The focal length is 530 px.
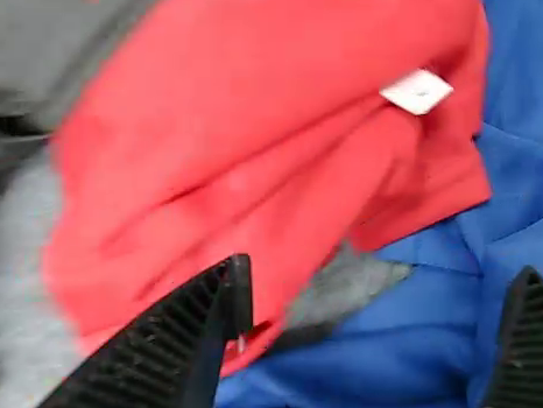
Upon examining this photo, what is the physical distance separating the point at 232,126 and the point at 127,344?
11.4 cm

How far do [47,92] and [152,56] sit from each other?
0.040 metres

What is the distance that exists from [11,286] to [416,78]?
171mm

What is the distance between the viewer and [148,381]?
89 millimetres

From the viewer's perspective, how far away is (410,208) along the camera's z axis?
209 mm

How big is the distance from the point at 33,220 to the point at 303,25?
12.4 cm

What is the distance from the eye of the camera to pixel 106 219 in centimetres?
19.8

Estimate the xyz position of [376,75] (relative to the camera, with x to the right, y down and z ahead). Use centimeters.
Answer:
(4.0, -4.9, 19.8)

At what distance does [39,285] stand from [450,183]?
162 mm

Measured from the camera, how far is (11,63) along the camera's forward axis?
188 millimetres

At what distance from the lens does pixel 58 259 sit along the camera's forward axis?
0.199 meters

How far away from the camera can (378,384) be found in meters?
0.211

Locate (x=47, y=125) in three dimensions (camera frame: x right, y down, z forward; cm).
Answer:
(-8.1, -2.9, 19.2)

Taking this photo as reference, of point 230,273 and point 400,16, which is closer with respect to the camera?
point 230,273

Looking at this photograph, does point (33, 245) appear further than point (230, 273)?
Yes

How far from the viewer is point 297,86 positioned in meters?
0.195

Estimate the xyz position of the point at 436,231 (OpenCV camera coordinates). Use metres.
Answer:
(0.066, 0.011, 0.212)

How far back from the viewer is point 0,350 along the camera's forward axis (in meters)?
0.203

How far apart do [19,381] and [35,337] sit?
1.9 cm

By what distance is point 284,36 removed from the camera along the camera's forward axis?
19.5cm
